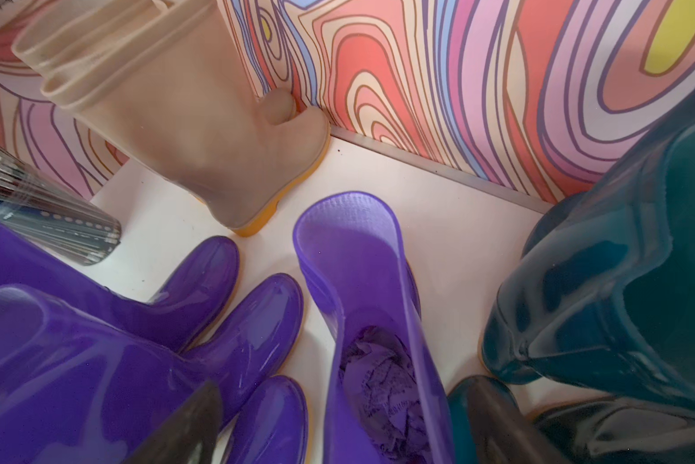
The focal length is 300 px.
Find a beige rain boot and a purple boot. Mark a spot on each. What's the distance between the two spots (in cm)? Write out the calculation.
Beige rain boot: at (163, 94), depth ~ 27.5 cm
Purple boot: at (54, 391), depth ~ 16.2 cm
Offset across the image ~ 19.6 cm
Depth offset = 27.5 - 16.2 = 11.3 cm
Straight-line distance = sqrt(offset across the image**2 + depth offset**2) = sqrt(19.6**2 + 11.3**2) = 22.6 cm
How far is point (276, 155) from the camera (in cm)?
43.1
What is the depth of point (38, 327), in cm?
14.5
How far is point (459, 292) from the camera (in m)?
0.379
